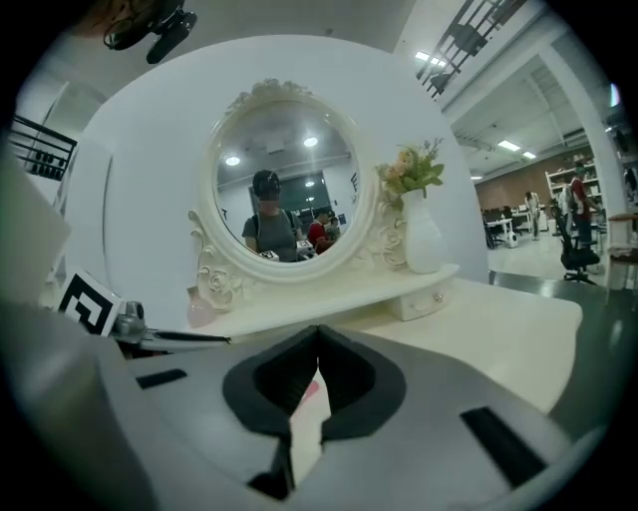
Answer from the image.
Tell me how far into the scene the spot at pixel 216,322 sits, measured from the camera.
0.320 m
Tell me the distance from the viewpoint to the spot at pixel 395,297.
0.318 m
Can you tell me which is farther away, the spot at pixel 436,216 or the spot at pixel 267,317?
the spot at pixel 436,216
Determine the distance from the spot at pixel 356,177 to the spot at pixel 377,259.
0.254 m
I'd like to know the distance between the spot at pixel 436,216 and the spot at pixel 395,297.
0.367 m
